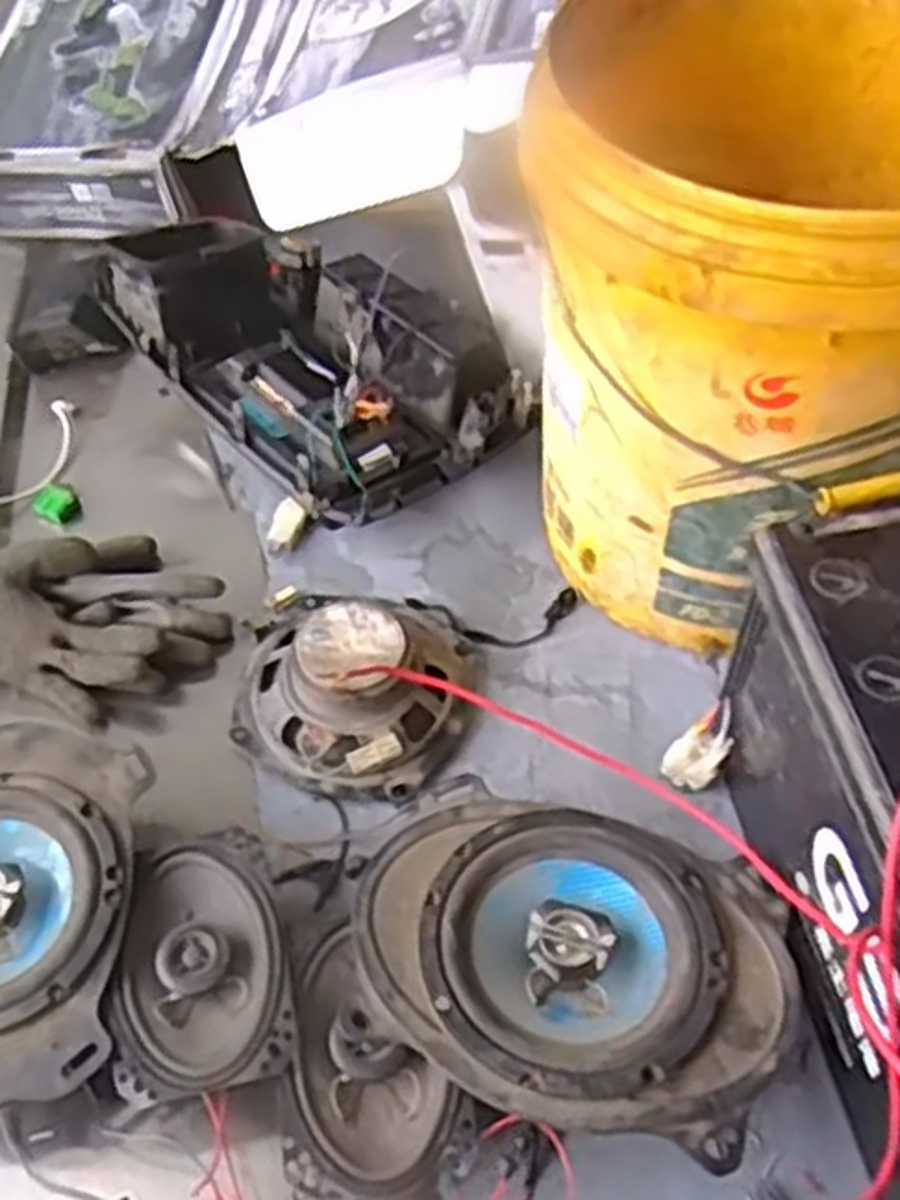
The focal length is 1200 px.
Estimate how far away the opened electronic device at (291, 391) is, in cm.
92.1
